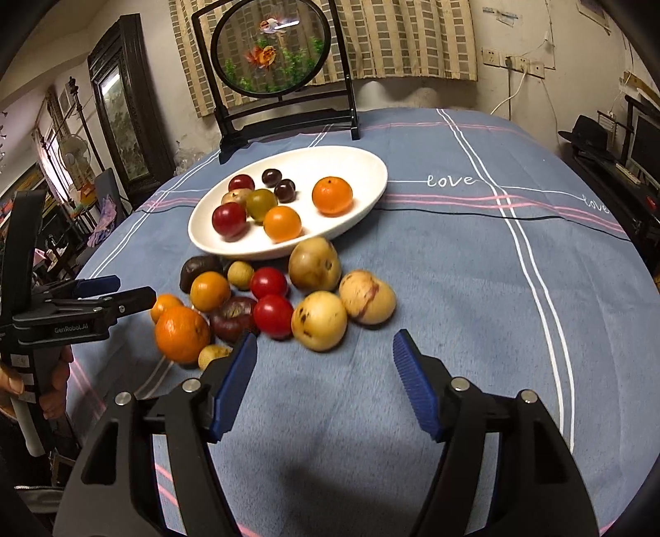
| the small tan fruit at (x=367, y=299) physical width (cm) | 4.0 |
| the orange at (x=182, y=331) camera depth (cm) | 15.8 |
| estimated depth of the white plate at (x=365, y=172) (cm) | 31.0 |
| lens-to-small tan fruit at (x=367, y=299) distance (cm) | 15.9 |
